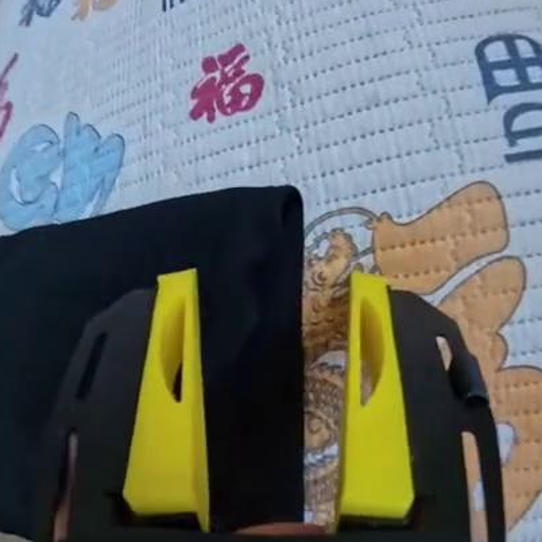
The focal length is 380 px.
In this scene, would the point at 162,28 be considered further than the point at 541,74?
Yes

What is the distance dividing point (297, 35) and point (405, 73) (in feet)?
0.190

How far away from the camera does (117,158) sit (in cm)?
20.5

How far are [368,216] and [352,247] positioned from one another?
1.4 centimetres

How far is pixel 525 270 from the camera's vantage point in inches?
5.01

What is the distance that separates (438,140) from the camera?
142mm

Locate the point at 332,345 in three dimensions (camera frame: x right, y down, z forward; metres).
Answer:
(0.026, 0.031, 0.155)

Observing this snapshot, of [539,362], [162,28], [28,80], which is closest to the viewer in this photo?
[539,362]

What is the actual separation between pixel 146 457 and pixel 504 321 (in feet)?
0.434

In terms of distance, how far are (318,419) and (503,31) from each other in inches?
7.60

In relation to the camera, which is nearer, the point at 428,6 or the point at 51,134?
the point at 428,6

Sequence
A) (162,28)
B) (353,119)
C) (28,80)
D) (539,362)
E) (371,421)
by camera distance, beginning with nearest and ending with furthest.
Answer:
1. (371,421)
2. (539,362)
3. (353,119)
4. (162,28)
5. (28,80)

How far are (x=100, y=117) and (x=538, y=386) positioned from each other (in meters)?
0.271

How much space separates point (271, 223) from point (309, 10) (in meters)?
0.112

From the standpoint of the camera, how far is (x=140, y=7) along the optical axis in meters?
0.211

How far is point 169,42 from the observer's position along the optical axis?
198 mm

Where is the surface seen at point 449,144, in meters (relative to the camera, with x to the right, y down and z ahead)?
(0.073, -0.052, 0.140)

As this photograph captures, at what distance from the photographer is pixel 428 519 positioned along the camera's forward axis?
53 millimetres

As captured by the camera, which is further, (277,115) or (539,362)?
(277,115)

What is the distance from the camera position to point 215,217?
177mm

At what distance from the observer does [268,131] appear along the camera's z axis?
0.558 ft

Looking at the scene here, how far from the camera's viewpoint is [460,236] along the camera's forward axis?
137 millimetres

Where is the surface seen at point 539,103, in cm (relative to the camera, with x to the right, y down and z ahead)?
(11.3, -7.1, 12.7)
